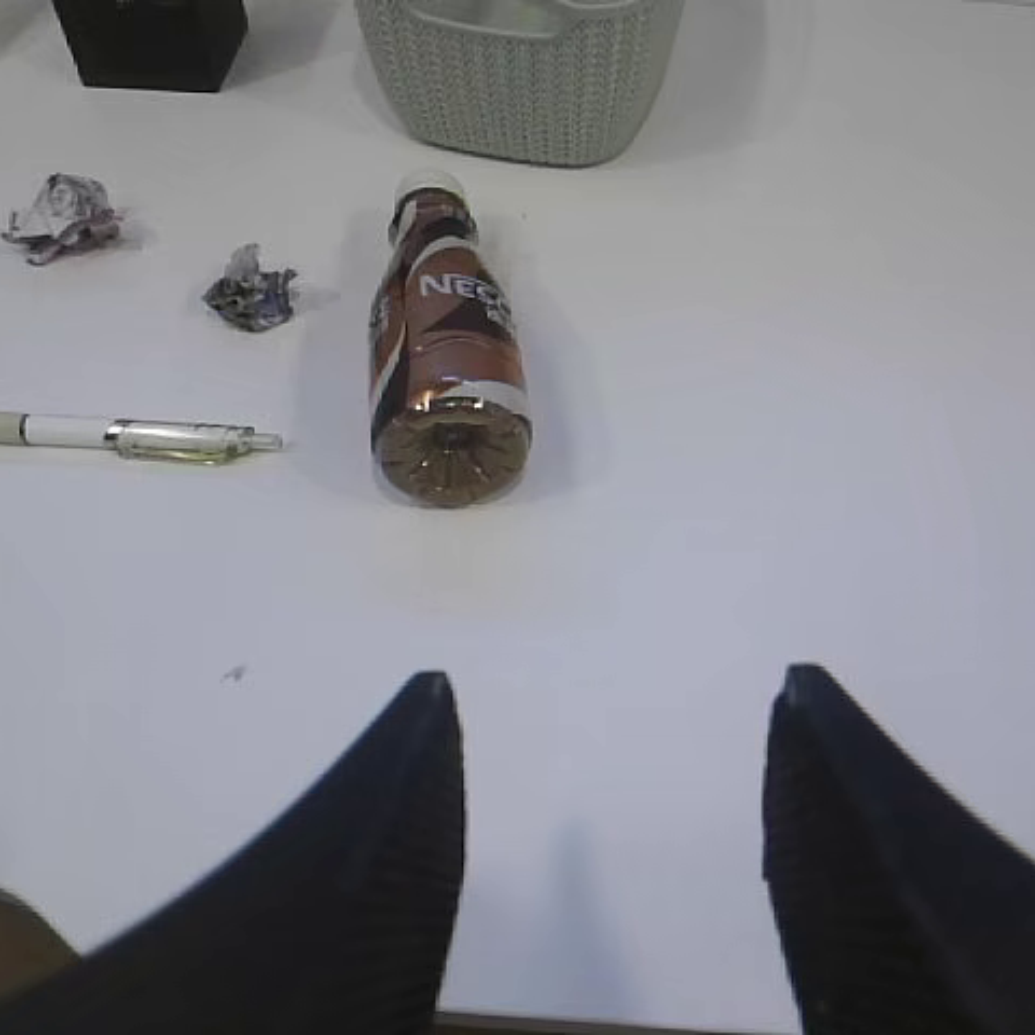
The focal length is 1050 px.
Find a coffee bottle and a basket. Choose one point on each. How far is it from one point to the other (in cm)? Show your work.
Coffee bottle: pixel (451, 415), depth ~ 36.5 cm
Basket: pixel (522, 80), depth ~ 49.2 cm
Gap in the image plane ~ 16.3 cm
Depth gap = 49.2 - 36.5 = 12.7 cm
Total distance = sqrt(gap in the image plane**2 + depth gap**2) = sqrt(16.3**2 + 12.7**2) = 20.7 cm
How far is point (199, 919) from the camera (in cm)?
7.2
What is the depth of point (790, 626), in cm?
38.0
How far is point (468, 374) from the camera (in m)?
0.37
